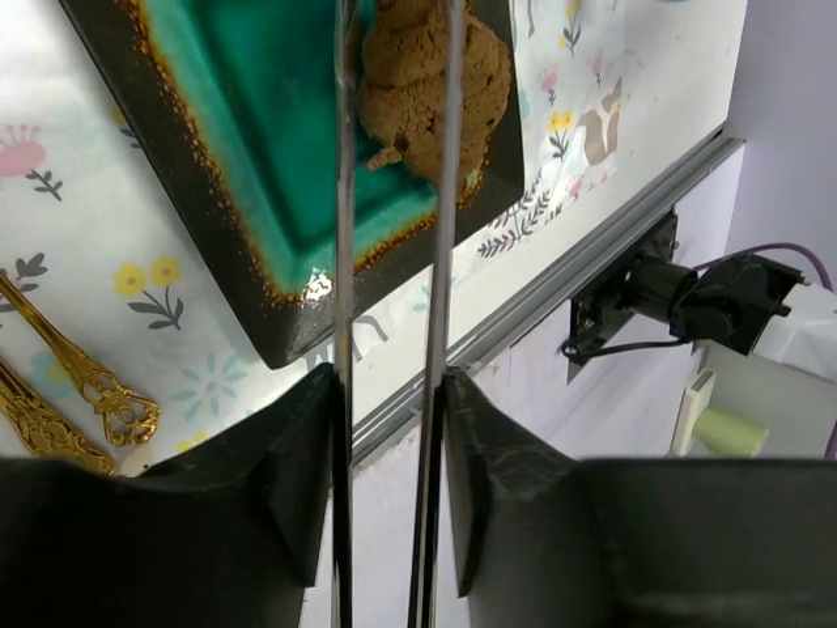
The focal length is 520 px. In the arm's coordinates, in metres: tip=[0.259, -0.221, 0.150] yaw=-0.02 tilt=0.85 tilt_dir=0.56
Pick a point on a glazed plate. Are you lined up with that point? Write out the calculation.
Glazed plate: pixel (222, 84)
Going straight down, the gripper lands at: (216, 270)
Gap right in the image ≈ 0.019 m
Gap up in the image ≈ 0.074 m
Image right, in the arm's axes = (cos(yaw), sin(yaw)) = (cos(-0.02), sin(-0.02)) = (1.000, -0.020)
Image up, in the arm's axes = (-sin(yaw), cos(yaw)) = (0.020, 1.000)
Move = gap right × image right + gap up × image up = 0.019 × (1.000, -0.020) + 0.074 × (0.020, 1.000) = (0.020, 0.074) m
Goal = tip + move = (0.259, -0.221) + (0.020, 0.074) = (0.279, -0.147) m
Distance to move = √(0.020² + 0.074²) = 0.077 m
Lined up (within 0.02 m)? 0.077 ≥ 0.02, so no
